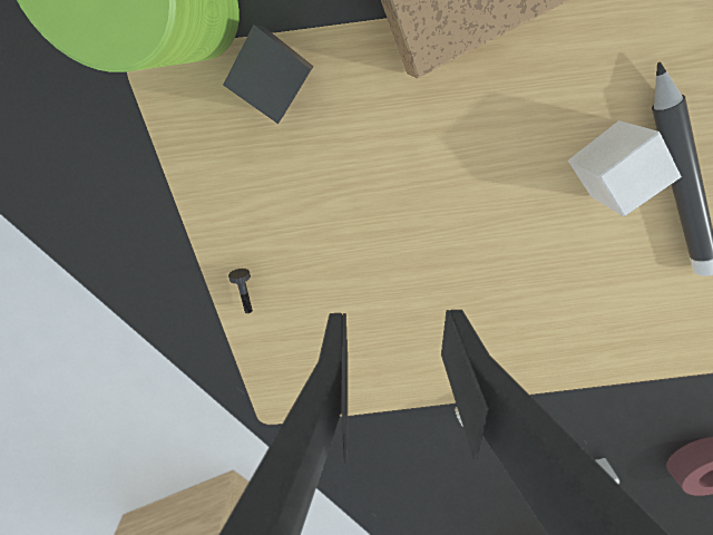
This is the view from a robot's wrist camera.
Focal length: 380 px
the marker @ [686, 162] camera distance (millimetres): 190
the bolt @ [241, 279] camera distance (millimetres): 213
the spot at pixel [158, 460] camera distance (millimetres): 1718
the spot at pixel [641, 426] camera distance (millimetres): 322
the cube @ [625, 166] camera distance (millimetres): 172
the spot at pixel [391, 181] camera distance (millimetres): 200
the spot at pixel [365, 282] distance from lens (millimetres): 232
